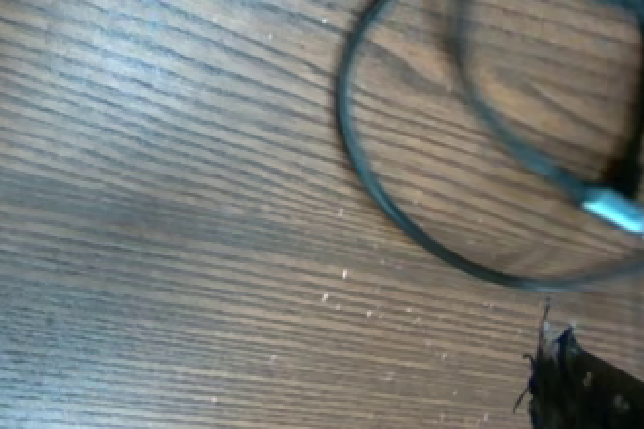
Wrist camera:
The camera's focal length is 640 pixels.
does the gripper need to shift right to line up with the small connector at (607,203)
yes
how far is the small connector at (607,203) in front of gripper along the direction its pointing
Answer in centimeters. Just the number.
15.3
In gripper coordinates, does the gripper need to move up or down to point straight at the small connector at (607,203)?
down
